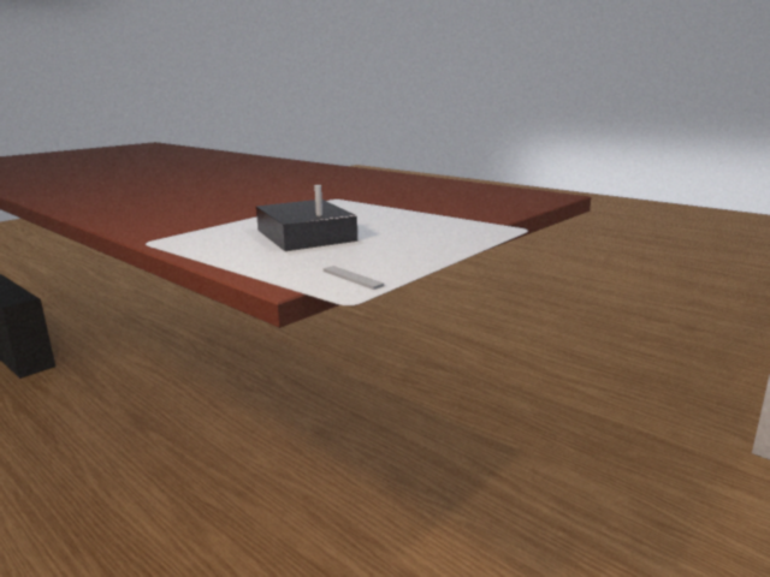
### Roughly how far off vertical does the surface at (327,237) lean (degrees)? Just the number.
0

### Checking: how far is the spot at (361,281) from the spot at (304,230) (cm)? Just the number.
17.4

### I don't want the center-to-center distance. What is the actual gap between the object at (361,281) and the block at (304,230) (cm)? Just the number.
10.0

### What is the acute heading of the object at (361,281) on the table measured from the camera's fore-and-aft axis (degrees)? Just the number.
42

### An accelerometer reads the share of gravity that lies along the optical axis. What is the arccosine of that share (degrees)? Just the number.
70

